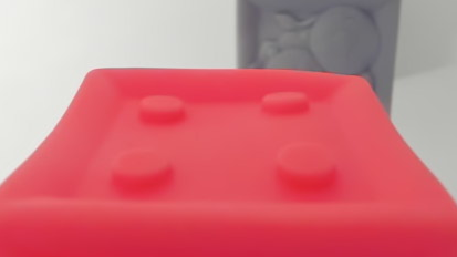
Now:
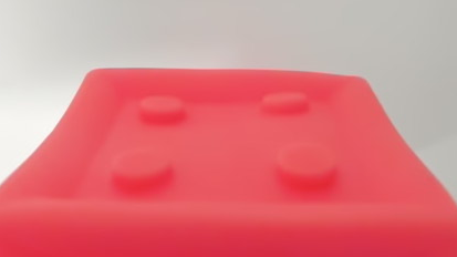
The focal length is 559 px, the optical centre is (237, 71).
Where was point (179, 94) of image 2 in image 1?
moved
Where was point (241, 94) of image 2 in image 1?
moved
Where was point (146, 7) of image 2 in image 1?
out of view
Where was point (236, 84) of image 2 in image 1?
moved
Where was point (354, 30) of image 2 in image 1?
out of view
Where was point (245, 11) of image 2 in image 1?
out of view
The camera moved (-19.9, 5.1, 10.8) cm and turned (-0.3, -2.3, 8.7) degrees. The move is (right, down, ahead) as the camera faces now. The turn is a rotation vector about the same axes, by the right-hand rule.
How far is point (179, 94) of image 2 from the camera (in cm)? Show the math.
Match in image 1: it moved, so can't triangulate
Estimated depth ≈ 9.5 cm
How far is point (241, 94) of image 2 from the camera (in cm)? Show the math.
Match in image 1: it moved, so can't triangulate
Estimated depth ≈ 9.6 cm
